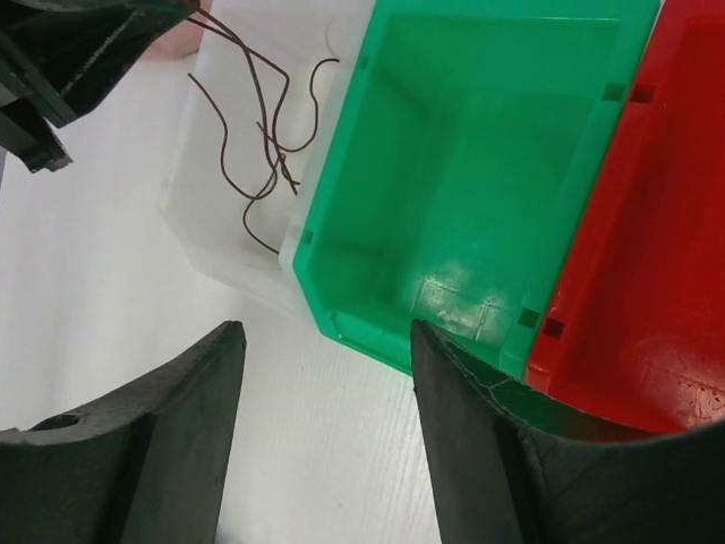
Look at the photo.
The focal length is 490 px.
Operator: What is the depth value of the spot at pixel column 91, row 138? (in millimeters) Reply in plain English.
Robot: In this image, the depth of the spot at pixel column 91, row 138 is roughly 489 millimeters.
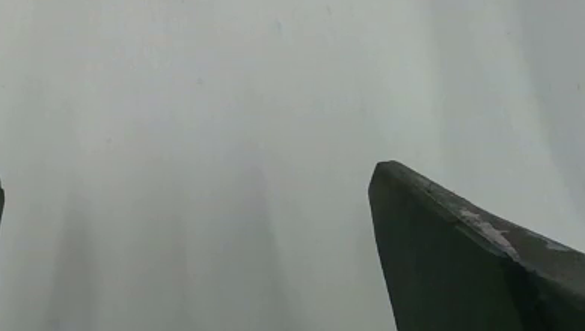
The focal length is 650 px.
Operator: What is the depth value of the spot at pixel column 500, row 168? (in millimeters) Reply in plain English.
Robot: In this image, the depth of the spot at pixel column 500, row 168 is roughly 231 millimeters.
